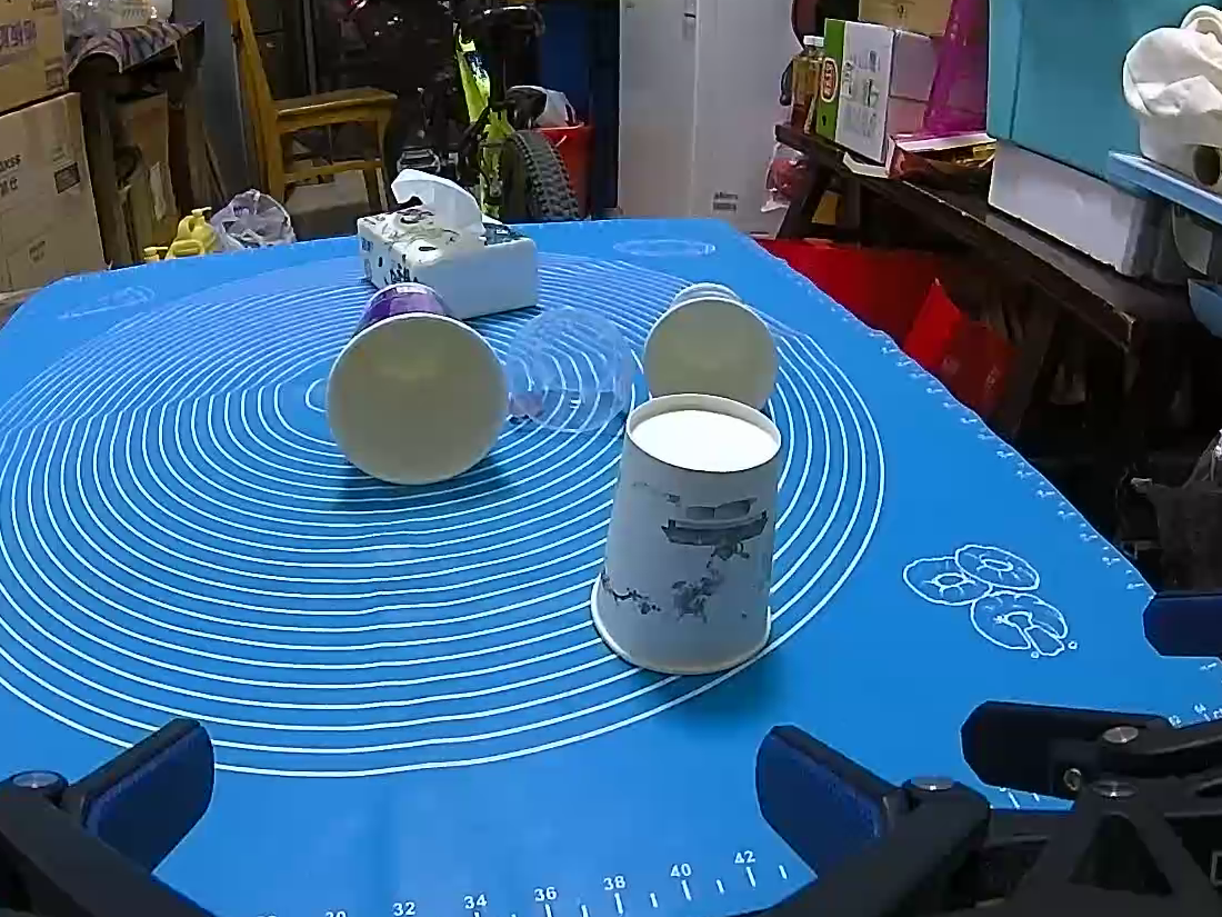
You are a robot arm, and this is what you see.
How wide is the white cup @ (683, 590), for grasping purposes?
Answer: About 54 millimetres
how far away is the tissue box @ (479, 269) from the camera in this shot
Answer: About 527 millimetres
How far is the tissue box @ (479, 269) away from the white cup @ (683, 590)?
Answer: About 334 millimetres
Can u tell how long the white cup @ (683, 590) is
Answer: About 96 millimetres
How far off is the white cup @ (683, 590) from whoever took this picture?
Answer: About 263 millimetres
